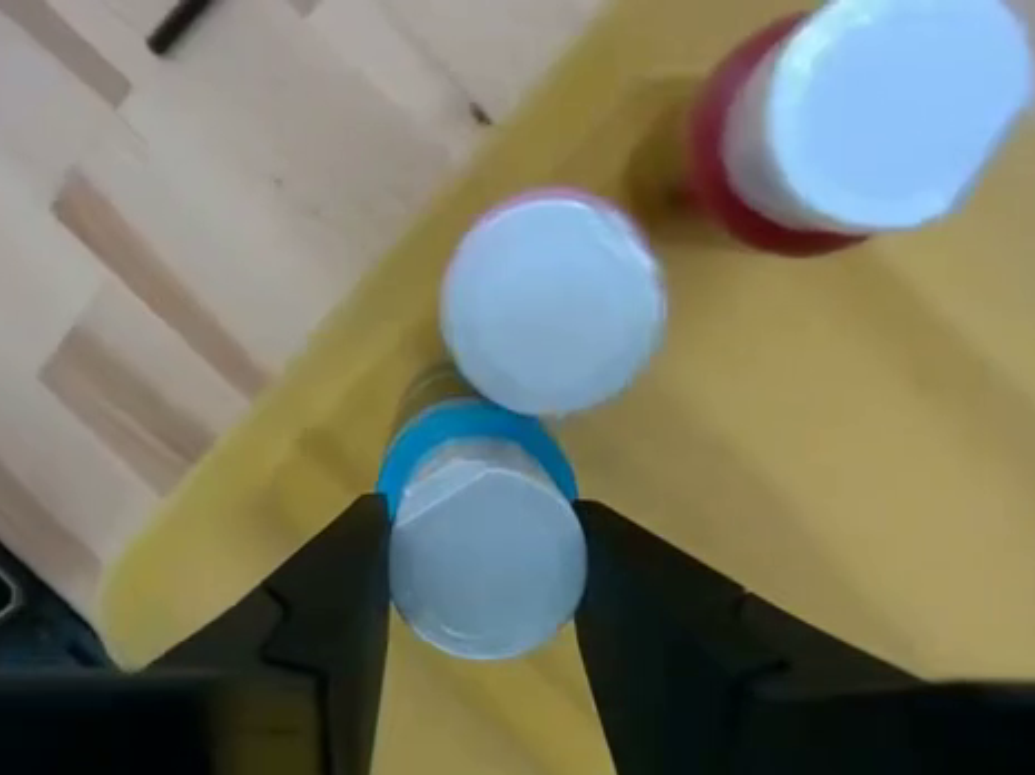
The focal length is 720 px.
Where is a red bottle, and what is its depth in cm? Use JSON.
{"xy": [860, 123], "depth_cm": 7.7}
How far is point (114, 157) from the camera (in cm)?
19.7
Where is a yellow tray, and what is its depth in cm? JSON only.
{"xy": [949, 513], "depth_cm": 18.1}
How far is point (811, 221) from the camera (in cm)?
8.4
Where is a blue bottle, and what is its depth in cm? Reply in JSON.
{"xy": [479, 535], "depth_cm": 9.2}
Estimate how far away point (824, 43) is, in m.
0.076
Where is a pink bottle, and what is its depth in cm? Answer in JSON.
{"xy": [550, 301], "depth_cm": 8.7}
